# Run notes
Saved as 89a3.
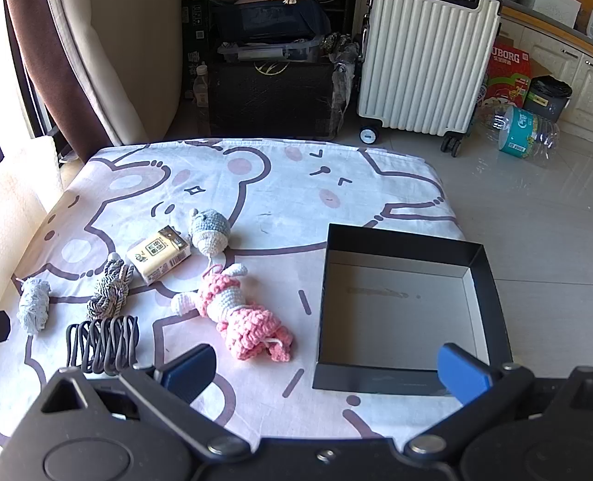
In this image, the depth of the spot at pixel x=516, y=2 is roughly 39.7 inches.
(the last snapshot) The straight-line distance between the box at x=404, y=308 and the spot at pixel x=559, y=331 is 18.4 inches.
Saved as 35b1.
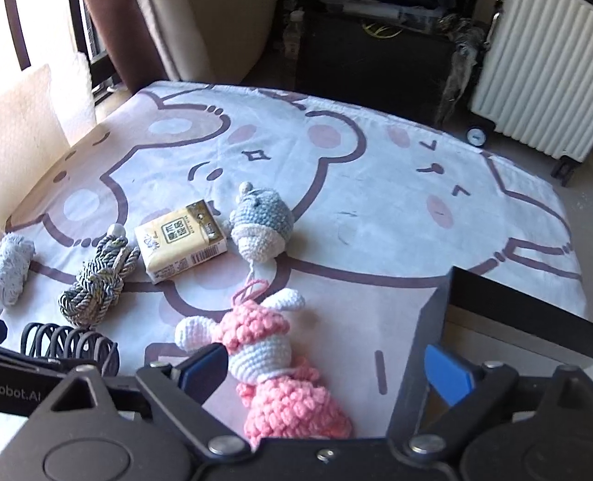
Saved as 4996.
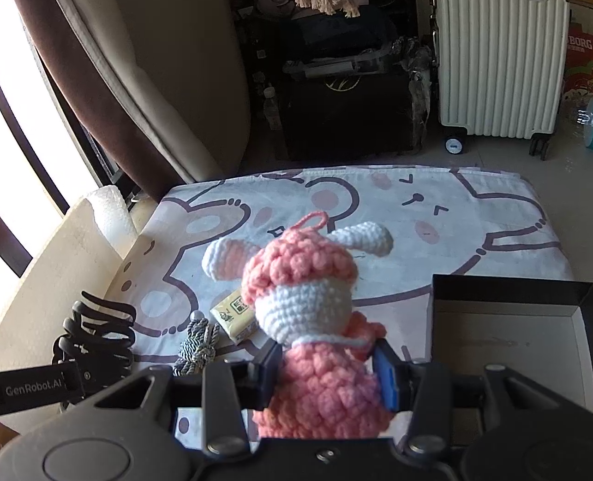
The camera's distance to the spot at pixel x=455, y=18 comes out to 24.5 inches.
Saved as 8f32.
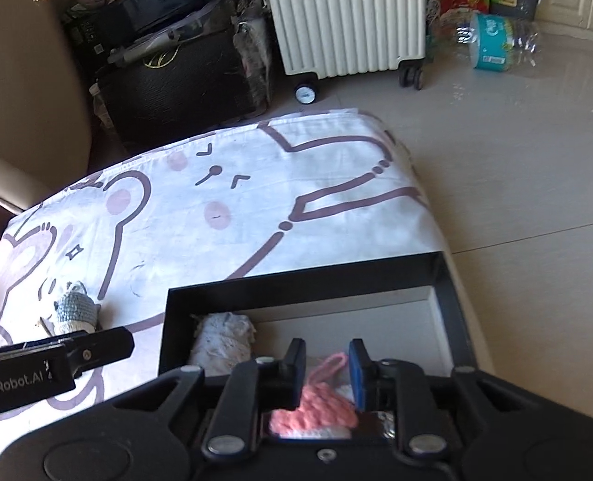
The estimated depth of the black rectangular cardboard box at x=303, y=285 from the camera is 9.5 inches.
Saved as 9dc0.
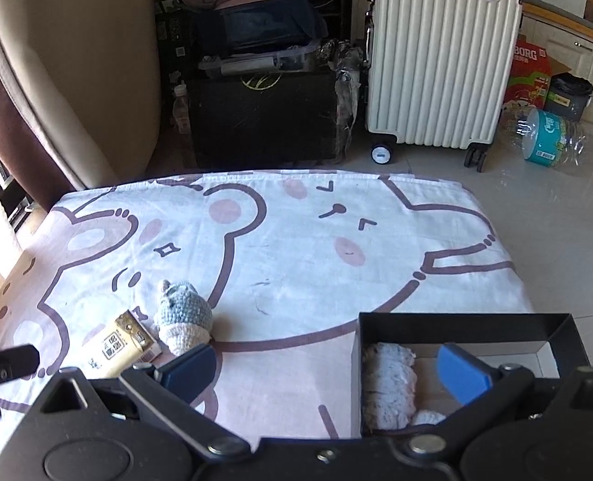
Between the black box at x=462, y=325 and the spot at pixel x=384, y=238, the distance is 6.8 inches.
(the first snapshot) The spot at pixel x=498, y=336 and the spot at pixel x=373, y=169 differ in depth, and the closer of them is the spot at pixel x=498, y=336.
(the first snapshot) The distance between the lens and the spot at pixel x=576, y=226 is 31.1 inches.
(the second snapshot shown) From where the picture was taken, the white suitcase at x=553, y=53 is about 20.1 inches away.
